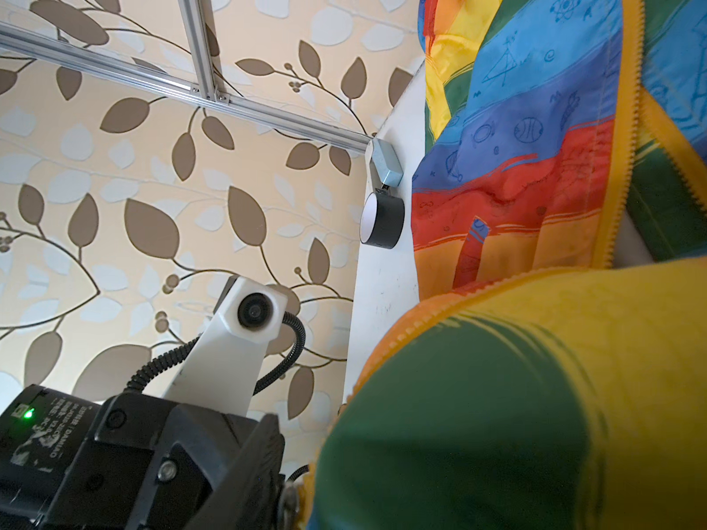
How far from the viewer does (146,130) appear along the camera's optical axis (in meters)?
0.67

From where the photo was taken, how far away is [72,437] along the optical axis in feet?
0.58

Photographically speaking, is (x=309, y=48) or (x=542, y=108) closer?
(x=542, y=108)

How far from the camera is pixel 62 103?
620mm

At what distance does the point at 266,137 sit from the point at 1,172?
55.0cm

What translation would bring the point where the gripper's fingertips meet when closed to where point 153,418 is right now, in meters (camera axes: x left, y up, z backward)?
(0.091, -0.022, -0.046)

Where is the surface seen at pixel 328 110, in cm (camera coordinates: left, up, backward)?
(6.2, 35.8, -72.4)

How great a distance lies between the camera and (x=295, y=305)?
71.7 centimetres

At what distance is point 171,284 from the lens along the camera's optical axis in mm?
638

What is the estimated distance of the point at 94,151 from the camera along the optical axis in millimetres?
626

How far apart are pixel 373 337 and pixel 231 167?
519 millimetres

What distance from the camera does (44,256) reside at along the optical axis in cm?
57.1

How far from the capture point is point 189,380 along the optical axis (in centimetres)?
16.2

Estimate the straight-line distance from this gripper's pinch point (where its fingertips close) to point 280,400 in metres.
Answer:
0.65

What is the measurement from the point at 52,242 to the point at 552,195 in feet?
2.77

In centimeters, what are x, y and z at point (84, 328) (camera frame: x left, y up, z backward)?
(55.0, -12.2, -57.7)

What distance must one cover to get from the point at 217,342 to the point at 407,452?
133mm

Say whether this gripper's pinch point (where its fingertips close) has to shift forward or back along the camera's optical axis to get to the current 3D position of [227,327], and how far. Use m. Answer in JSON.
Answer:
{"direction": "forward", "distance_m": 0.077}

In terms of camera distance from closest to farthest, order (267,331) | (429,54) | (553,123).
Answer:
(267,331) → (553,123) → (429,54)

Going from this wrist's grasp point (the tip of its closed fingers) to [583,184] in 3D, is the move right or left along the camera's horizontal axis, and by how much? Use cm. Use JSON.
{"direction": "right", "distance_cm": 14.5}

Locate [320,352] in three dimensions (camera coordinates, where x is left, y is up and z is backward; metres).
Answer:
(0.082, -0.197, -0.719)

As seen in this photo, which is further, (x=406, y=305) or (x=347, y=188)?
(x=347, y=188)

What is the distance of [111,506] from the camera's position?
129 mm

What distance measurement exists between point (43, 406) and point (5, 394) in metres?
0.59

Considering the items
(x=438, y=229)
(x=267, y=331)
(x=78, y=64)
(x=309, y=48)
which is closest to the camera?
(x=267, y=331)

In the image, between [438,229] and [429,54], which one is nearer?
[438,229]
